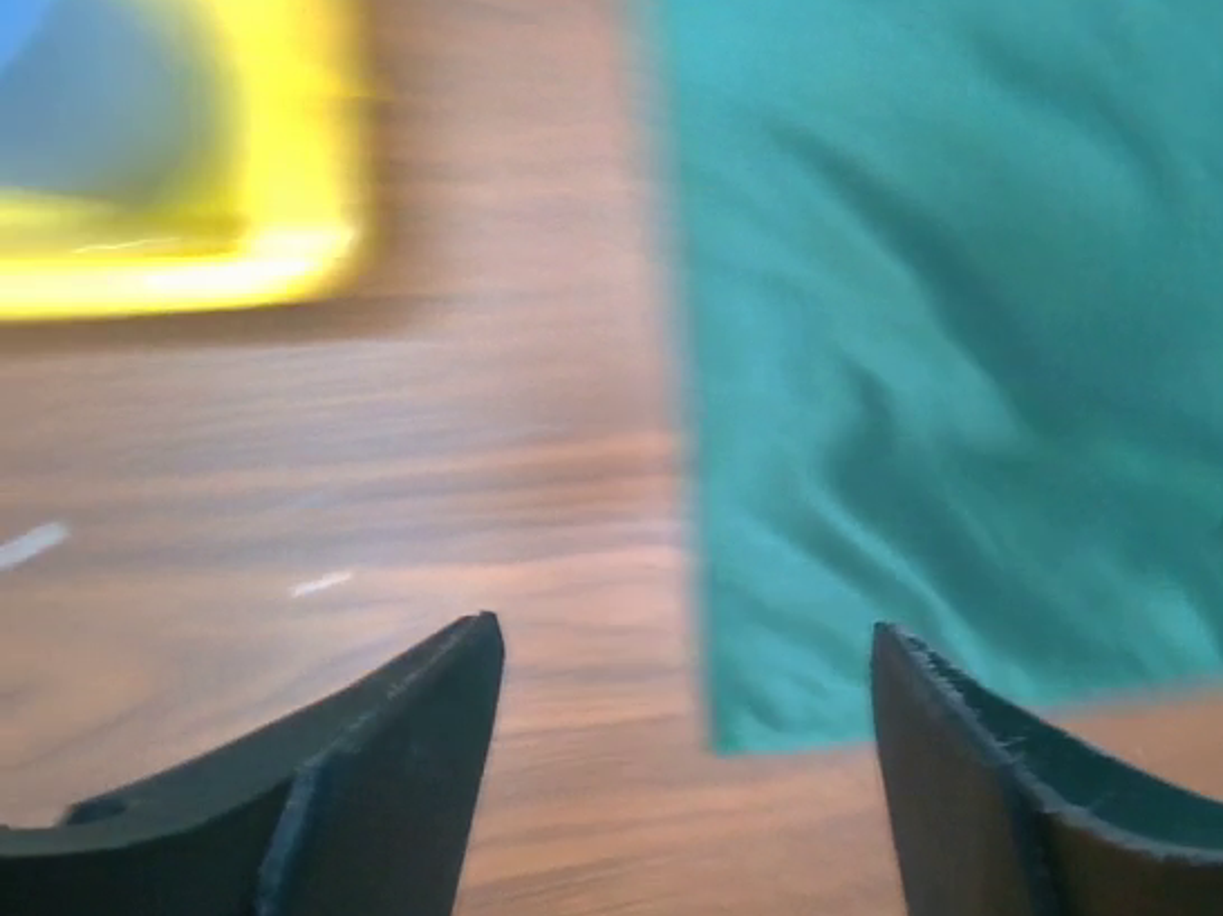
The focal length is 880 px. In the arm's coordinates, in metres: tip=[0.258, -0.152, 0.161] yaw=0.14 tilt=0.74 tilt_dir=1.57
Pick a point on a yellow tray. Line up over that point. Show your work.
Yellow tray: pixel (276, 52)
Going straight down, the gripper lands at: (641, 520)
Gap right in the picture ≈ -0.107 m
Gap up in the picture ≈ 0.141 m
Picture right, in the arm's axes = (cos(yaw), sin(yaw)) = (cos(0.14), sin(0.14)) = (0.990, 0.140)
Picture up, in the arm's axes = (-sin(yaw), cos(yaw)) = (-0.140, 0.990)
Move = gap right · picture right + gap up · picture up = -0.107 · (0.990, 0.140) + 0.141 · (-0.140, 0.990) = (-0.126, 0.125) m
Target = tip + move = (0.258, -0.152) + (-0.126, 0.125) = (0.132, -0.027) m
Distance to move = √((-0.126)² + 0.125²) = 0.177 m
Lined up before the move (within 0.02 m)? 0.177 ≥ 0.02, so no
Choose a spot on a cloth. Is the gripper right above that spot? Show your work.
Cloth: pixel (1053, 242)
Going straight down, the gripper lands at: (641, 520)
Gap right in the picture ≈ 0.143 m
Gap up in the picture ≈ 0.097 m
Picture right, in the arm's axes = (cos(yaw), sin(yaw)) = (cos(0.14), sin(0.14)) = (0.990, 0.140)
Picture up, in the arm's axes = (-sin(yaw), cos(yaw)) = (-0.140, 0.990)
Move = gap right · picture right + gap up · picture up = 0.143 · (0.990, 0.140) + 0.097 · (-0.140, 0.990) = (0.128, 0.116) m
Target = tip + move = (0.258, -0.152) + (0.128, 0.116) = (0.386, -0.036) m
Distance to move = √(0.128² + 0.116²) = 0.173 m
Lined up (within 0.02 m)? 0.173 ≥ 0.02, so no
